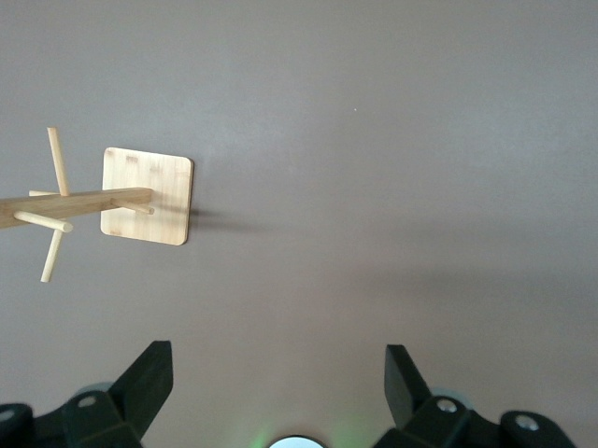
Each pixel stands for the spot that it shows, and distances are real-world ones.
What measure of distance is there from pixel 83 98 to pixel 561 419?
1.062m

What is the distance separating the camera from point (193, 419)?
0.724 metres

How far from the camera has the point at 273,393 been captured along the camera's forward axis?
2.316ft

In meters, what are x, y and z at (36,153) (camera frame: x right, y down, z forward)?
(-0.489, -0.138, 0.662)

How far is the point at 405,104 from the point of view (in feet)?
2.013

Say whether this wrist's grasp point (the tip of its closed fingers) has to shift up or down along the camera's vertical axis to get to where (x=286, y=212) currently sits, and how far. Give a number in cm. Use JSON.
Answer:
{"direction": "up", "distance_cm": 9.0}

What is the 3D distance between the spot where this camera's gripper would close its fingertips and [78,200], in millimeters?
411

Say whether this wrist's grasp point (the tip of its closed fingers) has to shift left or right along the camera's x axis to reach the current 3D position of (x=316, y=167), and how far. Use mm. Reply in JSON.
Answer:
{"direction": "right", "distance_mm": 36}

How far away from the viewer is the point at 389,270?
2.155 feet

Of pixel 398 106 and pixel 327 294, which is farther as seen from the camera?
pixel 327 294

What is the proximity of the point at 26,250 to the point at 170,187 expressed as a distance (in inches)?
12.61

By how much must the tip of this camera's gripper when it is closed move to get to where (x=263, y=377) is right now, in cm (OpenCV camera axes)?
(-6.5, 22.9, 53.8)

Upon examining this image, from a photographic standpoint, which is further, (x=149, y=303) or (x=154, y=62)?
(x=149, y=303)

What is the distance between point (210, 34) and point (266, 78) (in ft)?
0.399

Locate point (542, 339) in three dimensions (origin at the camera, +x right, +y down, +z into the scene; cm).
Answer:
(44.2, 20.5, 66.0)

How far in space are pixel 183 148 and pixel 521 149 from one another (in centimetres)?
58.8

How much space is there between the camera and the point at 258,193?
2.133 feet

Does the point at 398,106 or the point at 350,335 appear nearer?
the point at 398,106

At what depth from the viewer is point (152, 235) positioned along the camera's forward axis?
26.11 inches

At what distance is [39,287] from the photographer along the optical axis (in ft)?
2.298

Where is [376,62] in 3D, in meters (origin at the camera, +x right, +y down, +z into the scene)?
(0.125, -0.280, 0.606)

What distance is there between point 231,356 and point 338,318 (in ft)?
0.726

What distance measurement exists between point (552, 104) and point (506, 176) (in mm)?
138

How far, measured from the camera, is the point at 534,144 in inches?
24.08

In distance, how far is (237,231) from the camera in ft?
2.172
